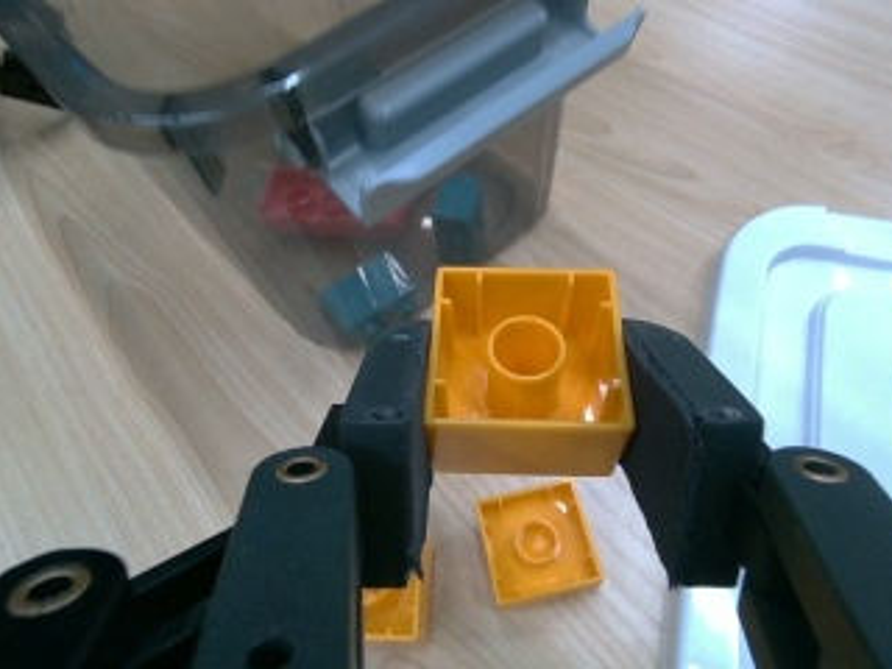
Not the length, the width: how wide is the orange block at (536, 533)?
That'd be about 3.2 centimetres.
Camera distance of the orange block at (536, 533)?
18.5 centimetres from the camera.
